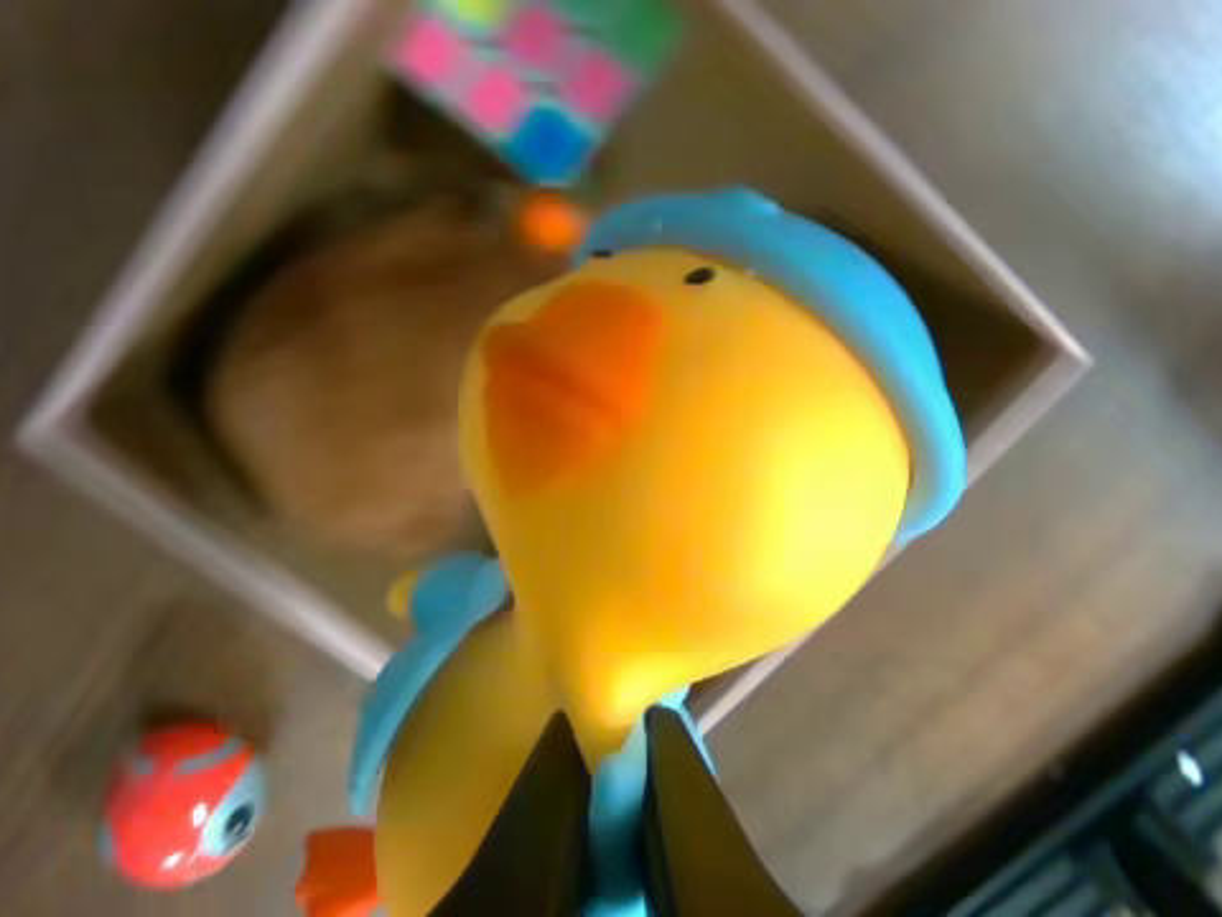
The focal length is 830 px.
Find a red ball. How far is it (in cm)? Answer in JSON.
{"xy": [189, 780], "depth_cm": 31.6}
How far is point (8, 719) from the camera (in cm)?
35.0
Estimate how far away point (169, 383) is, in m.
0.230
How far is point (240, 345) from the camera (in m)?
0.227
